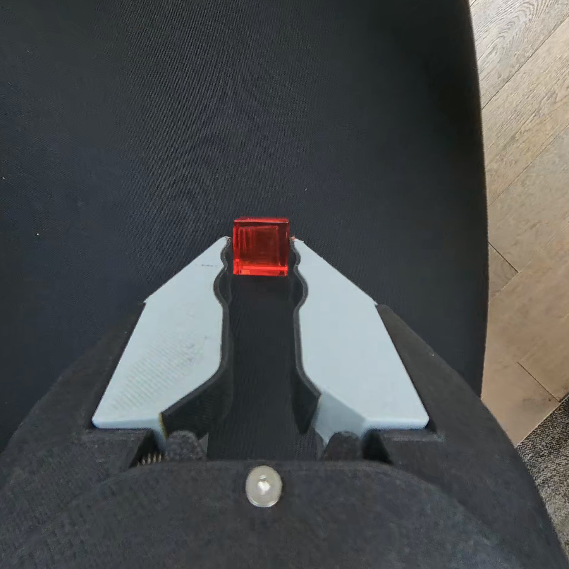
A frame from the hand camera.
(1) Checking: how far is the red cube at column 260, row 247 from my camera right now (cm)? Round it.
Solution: About 14 centimeters
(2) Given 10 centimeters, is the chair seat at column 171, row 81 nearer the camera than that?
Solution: No
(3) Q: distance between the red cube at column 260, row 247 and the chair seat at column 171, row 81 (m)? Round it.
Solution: About 0.16 meters
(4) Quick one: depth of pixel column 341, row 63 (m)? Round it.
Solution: About 0.22 meters
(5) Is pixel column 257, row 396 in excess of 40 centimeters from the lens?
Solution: No
